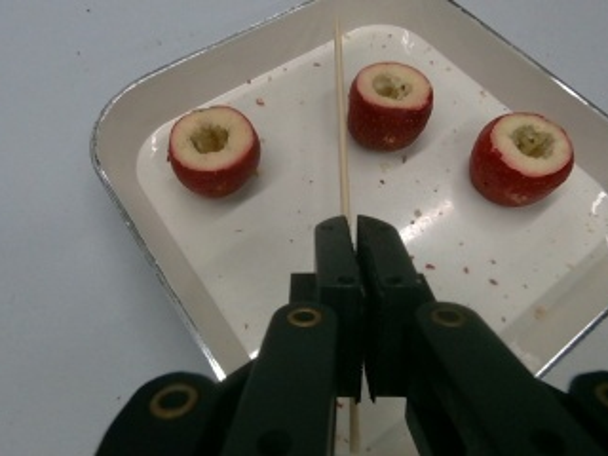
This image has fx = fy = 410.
From the camera, how far is the point at [464, 29]?
Answer:
165mm
Is the point at [388, 109] nearer to the camera than the point at [152, 392], or the other way round?
Answer:
the point at [152, 392]
Range to the point at [289, 209]?
Answer:
140mm
How far does the camera sit from the point at [287, 344]?
Answer:
63mm
Please tell me the depth of the point at [451, 198] as seen from the camera.
Answer:
142mm
For this image, determine the depth of the point at [78, 215].
Answer:
142mm
